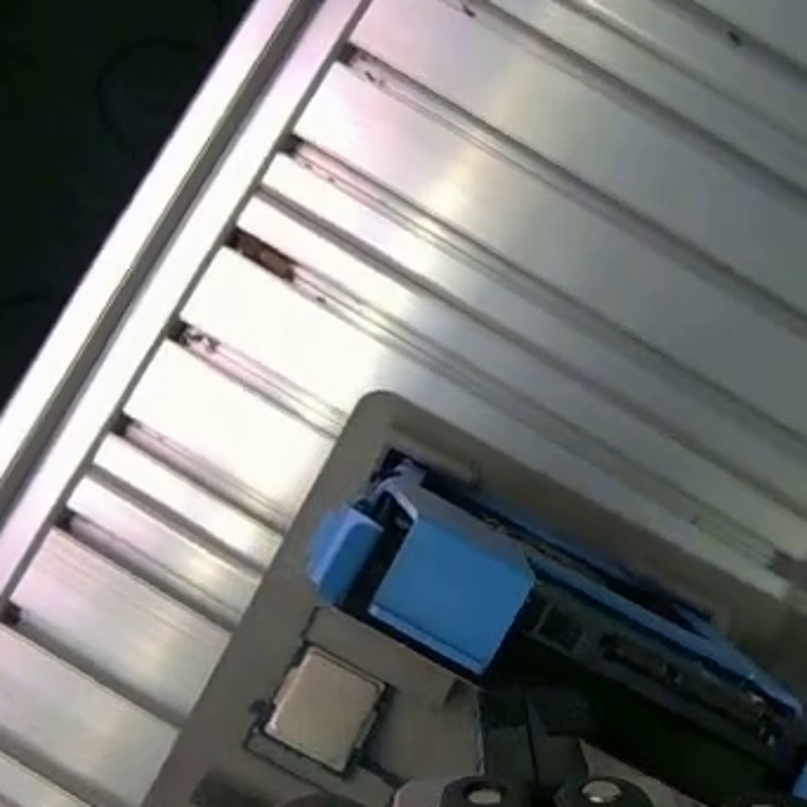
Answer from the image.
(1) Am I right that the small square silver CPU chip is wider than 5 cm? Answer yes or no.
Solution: no
